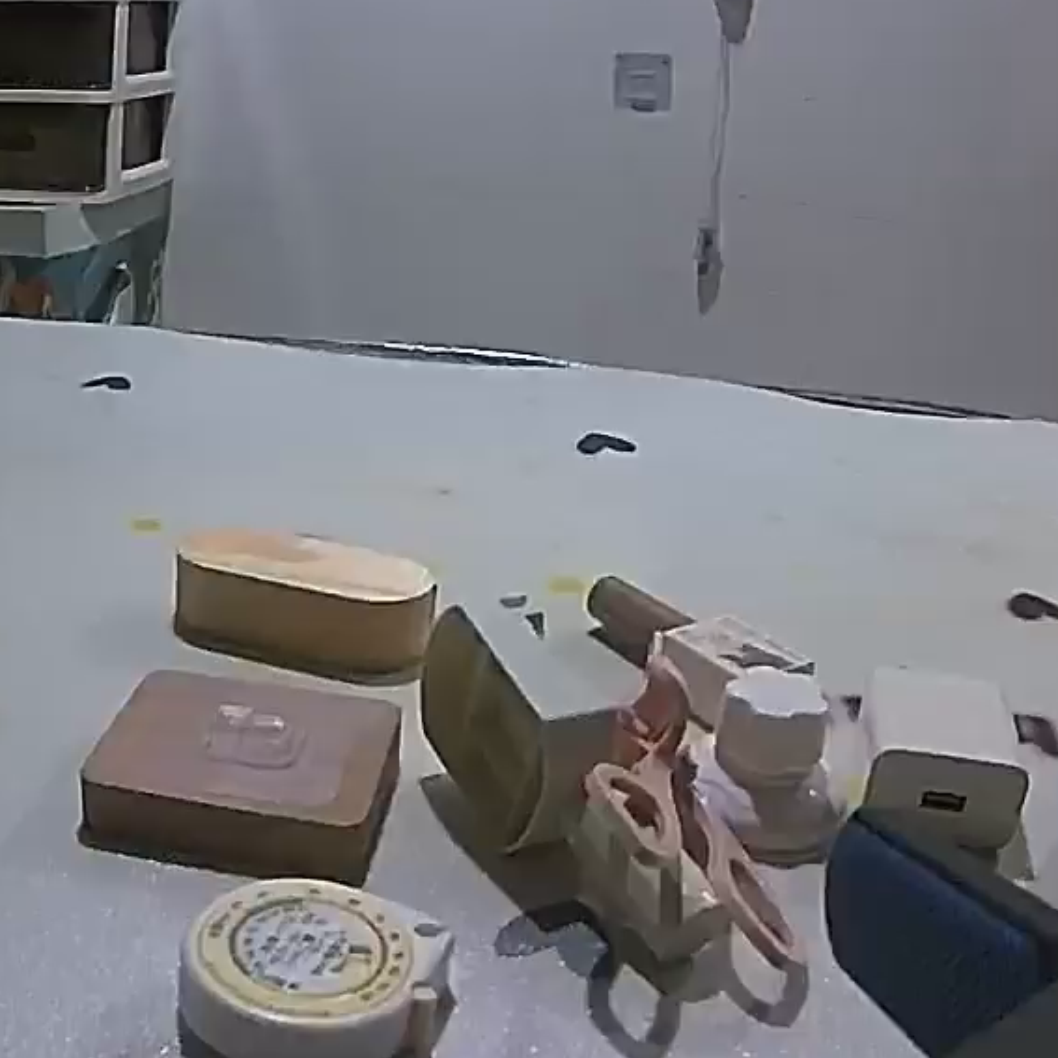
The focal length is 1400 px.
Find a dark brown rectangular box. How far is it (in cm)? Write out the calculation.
Position in the image: (241, 767)
Endpoints: (86, 756), (392, 795)
Apparent size = sqrt((392 - 86)^2 + (795 - 756)^2) = 308 px
Physical size ≈ 7.8 cm
Distance from the camera = focal length * physical size / apparent size = 1400 * 7.8 / 308 = 35.5 cm
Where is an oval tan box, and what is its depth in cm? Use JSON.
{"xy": [306, 599], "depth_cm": 43.1}
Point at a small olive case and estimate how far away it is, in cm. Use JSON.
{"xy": [502, 749], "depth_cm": 33.9}
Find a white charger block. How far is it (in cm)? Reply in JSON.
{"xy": [946, 732], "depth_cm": 35.4}
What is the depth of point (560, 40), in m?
1.283
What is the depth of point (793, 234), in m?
1.297
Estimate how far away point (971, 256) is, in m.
1.263
